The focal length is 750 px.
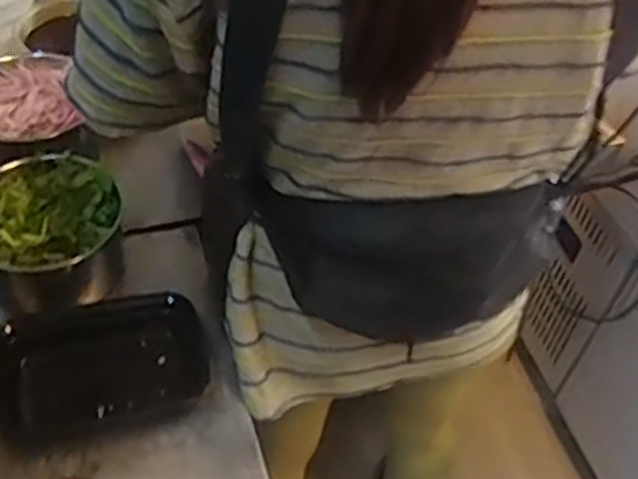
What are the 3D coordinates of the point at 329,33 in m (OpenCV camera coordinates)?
(0.006, -0.129, 0.472)

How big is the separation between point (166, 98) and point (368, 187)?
17.7cm

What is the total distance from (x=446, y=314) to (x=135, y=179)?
465mm

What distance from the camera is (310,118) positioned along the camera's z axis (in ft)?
1.764

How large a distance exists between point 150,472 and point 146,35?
1.333 ft

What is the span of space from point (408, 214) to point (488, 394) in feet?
3.703

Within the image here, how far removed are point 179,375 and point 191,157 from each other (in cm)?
34.4

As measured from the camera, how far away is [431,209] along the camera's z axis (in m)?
0.613

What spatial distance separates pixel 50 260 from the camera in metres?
0.769

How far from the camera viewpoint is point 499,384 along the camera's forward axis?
165.1 centimetres

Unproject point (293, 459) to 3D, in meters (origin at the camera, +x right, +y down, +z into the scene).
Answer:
(-0.033, 0.291, 1.000)

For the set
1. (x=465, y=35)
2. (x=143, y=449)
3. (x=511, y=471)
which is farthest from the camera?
(x=511, y=471)

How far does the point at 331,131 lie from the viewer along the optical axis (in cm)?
54.6

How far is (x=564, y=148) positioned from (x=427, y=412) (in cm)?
51.7

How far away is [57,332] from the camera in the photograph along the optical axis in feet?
2.509

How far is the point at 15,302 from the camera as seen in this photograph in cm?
81.1

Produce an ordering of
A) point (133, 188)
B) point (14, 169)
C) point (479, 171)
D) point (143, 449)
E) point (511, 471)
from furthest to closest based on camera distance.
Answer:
point (511, 471), point (133, 188), point (14, 169), point (143, 449), point (479, 171)

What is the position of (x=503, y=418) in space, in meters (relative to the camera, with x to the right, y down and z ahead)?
(0.393, 0.381, 1.613)

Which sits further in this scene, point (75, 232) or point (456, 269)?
point (75, 232)

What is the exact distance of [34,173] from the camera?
846 mm

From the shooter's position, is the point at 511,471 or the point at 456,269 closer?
the point at 456,269

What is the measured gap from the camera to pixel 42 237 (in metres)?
0.784

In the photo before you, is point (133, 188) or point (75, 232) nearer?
point (75, 232)
